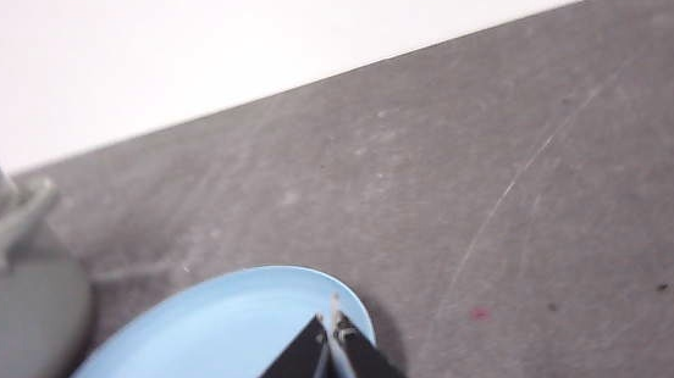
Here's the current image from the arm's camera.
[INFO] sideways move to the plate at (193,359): Left 3.2 in
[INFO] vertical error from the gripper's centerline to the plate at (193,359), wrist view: Down 4.8 in
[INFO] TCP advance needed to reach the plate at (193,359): 6.2 in
